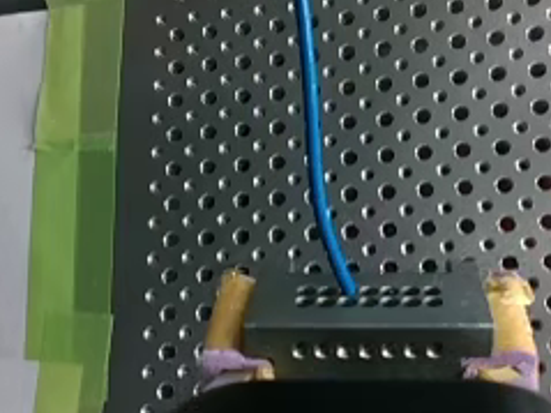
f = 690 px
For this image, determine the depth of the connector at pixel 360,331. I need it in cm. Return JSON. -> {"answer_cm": 12}
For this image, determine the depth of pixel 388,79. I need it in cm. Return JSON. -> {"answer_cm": 37}
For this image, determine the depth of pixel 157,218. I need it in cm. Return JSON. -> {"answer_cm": 39}
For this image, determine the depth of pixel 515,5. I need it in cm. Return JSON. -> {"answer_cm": 35}
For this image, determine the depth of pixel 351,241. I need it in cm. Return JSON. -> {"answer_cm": 36}
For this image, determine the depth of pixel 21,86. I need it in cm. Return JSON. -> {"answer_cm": 44}
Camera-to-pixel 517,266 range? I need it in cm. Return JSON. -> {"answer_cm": 33}
